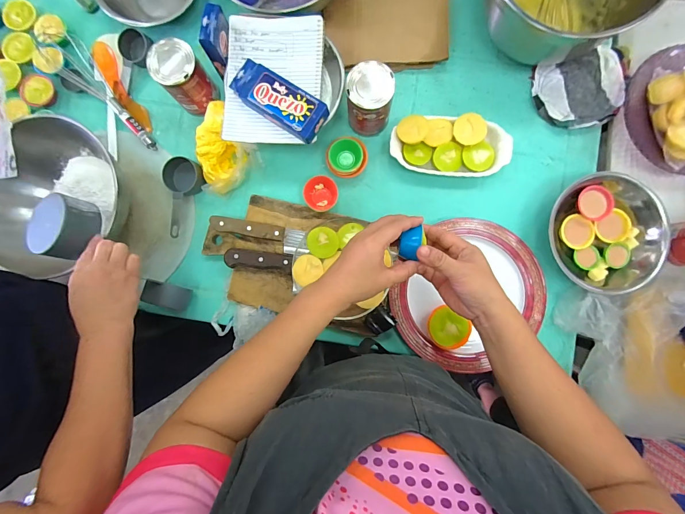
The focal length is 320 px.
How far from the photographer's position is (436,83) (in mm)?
582

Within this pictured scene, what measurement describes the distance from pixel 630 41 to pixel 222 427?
2.849ft

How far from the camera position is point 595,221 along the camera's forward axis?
0.528m

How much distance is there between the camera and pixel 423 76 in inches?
23.01

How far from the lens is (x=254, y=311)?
0.540m

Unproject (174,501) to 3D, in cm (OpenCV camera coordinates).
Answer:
(-11.5, 16.8, 22.0)

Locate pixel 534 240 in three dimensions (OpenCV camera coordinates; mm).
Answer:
(330, -29, 551)

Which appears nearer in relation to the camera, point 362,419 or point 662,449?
point 362,419

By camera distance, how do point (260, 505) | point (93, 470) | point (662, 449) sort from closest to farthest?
point (260, 505) → point (93, 470) → point (662, 449)

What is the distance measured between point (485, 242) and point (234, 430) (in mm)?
461

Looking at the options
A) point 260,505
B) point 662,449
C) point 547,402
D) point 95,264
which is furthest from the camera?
point 662,449

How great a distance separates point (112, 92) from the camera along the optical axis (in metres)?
0.576

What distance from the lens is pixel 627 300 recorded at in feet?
1.619

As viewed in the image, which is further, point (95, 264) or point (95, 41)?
point (95, 41)

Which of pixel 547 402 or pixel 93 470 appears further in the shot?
pixel 547 402

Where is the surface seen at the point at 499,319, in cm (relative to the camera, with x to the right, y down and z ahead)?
(17.5, 7.0, 35.7)

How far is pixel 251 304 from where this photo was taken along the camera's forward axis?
0.548 metres

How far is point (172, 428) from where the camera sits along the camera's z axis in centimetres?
31.3

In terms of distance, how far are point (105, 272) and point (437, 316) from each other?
47.3cm

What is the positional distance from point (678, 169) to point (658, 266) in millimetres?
164

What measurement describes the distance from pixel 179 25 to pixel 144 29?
61 millimetres

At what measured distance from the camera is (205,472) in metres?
0.248

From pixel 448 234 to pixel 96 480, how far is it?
1.416 feet
